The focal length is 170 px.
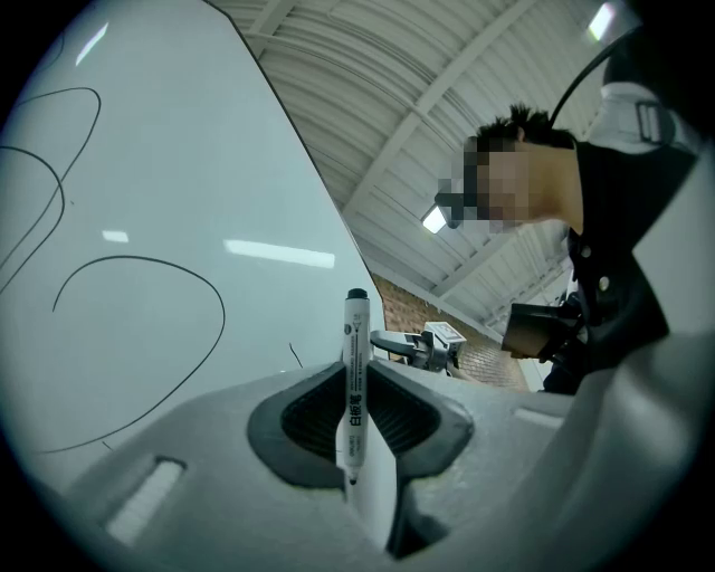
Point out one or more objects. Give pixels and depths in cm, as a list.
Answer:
- whiteboard marker [353, 368]: 9.3 cm

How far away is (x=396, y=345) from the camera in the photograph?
263mm

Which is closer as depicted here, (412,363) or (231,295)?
(231,295)

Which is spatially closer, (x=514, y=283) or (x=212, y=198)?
(x=212, y=198)

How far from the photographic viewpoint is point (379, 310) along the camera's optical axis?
63.1 cm

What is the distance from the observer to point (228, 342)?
104 millimetres

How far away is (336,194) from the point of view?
1473mm

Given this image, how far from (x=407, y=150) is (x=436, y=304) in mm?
1747

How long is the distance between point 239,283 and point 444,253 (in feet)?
7.124

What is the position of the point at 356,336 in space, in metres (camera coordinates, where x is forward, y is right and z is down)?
(0.096, -0.001, 0.030)

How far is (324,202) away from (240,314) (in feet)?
1.150

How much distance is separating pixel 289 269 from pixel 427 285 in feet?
7.697

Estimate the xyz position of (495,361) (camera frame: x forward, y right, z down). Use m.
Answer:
(2.240, 2.297, 1.291)

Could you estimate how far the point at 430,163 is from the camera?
4.115 feet

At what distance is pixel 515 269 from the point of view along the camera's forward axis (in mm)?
2070

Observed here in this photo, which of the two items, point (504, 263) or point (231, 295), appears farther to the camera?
point (504, 263)

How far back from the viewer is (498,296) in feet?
8.099

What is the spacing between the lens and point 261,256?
16.2 centimetres
